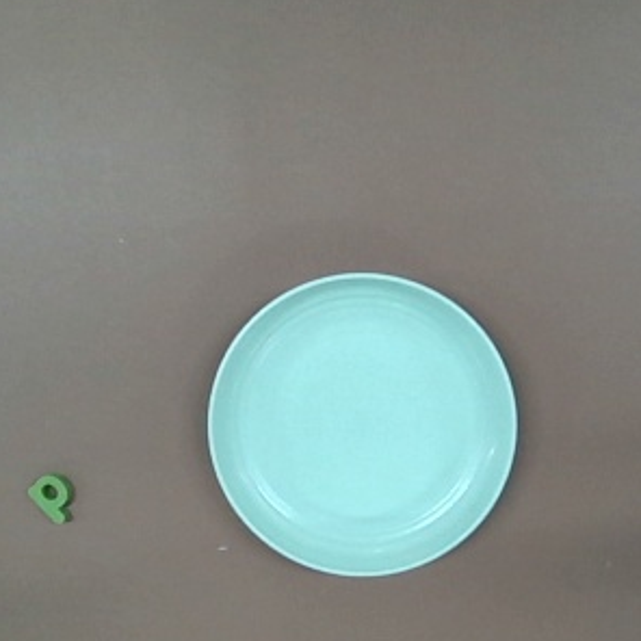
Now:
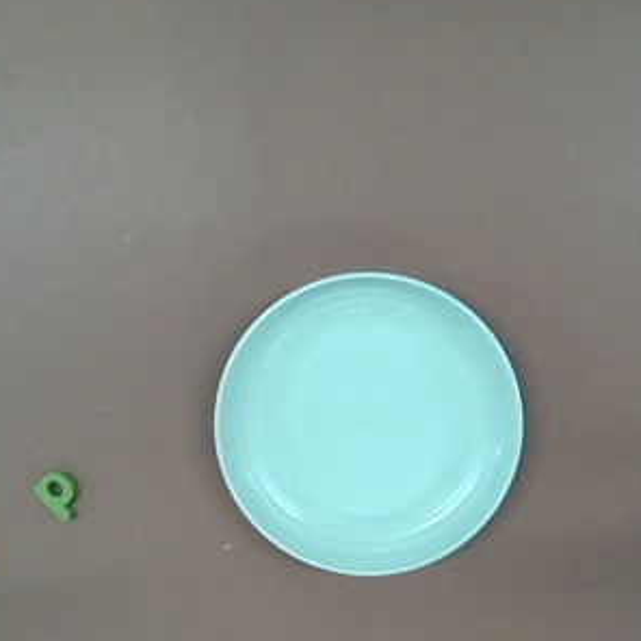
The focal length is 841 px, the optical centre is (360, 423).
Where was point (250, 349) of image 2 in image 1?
[243, 351]
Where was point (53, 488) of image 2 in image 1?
[47, 491]
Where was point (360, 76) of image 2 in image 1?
[351, 77]
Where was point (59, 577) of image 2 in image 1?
[55, 579]
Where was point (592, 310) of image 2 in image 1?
[585, 309]
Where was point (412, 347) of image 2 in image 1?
[405, 347]
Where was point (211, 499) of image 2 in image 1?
[205, 500]
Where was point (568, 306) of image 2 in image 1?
[561, 305]
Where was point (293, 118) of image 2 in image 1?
[284, 119]
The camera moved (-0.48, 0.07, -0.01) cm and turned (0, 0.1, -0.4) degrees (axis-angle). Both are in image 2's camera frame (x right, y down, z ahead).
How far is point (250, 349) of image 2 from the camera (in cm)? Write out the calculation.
Match in image 1: (243, 351)
Lens distortion: small
With the camera's turn undone = (243, 351) rotated by (0, -0.1, 0.4) degrees = (242, 350)
Disparity in x = 242 - 250 = -8 px, too small to triangulate
Depth ≈ 53.7 cm
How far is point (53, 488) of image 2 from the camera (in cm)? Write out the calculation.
Match in image 1: (47, 491)
Lens distortion: small
With the camera's turn undone = (47, 491) rotated by (0, -0.1, 0.4) degrees = (45, 489)
Disparity in x = 45 - 53 = -8 px, too small to triangulate
Depth ≈ 57.5 cm
